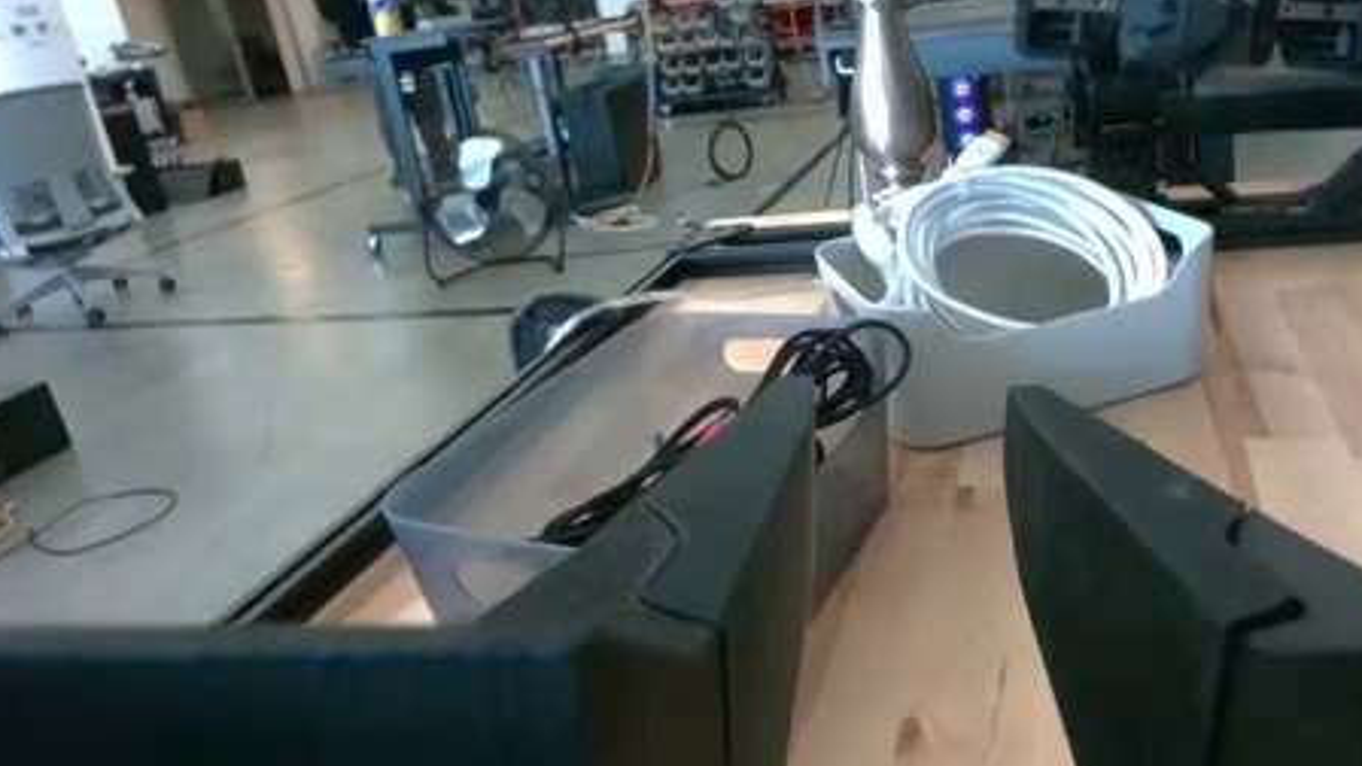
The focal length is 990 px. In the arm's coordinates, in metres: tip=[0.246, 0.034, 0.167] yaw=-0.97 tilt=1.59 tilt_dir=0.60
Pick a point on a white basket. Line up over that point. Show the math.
White basket: pixel (1126, 354)
Spot straight below the gripper: below the picture
Gap right in the picture ~ 0.097 m
Gap up in the picture ~ 0.280 m
Picture right, in the arm's axes = (cos(yaw), sin(yaw)) = (cos(-0.97), sin(-0.97)) = (0.565, -0.825)
Picture up, in the arm's axes = (-sin(yaw), cos(yaw)) = (0.825, 0.565)
Move = gap right * picture right + gap up * picture up = 0.097 * (0.565, -0.825) + 0.280 * (0.825, 0.565) = (0.286, 0.078) m
Goal = tip + move = (0.246, 0.034) + (0.286, 0.078) = (0.532, 0.112) m
Length of the move = sqrt(0.286**2 + 0.078**2) = 0.296 m
Lined up to begin with (within 0.02 m)? 0.296 >= 0.02, so no
